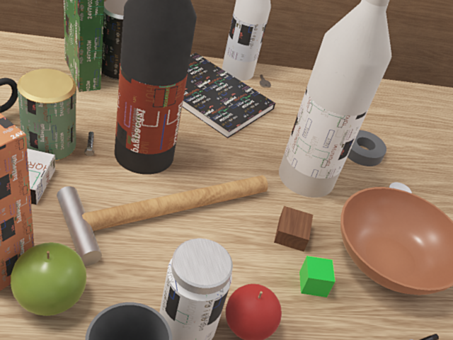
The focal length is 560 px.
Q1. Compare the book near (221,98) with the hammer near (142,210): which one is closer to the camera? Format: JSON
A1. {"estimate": "hammer"}

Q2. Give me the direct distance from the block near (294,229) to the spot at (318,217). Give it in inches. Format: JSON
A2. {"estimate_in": 3.0}

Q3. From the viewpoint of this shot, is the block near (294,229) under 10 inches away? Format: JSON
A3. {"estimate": false}

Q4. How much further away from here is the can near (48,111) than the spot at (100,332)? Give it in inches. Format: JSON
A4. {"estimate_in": 7.3}

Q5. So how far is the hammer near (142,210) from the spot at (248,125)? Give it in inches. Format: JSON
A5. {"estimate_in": 11.1}

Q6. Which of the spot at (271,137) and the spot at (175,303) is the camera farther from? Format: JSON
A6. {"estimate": "spot at (271,137)"}

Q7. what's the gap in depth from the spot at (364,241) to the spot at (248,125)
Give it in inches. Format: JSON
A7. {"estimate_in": 5.9}

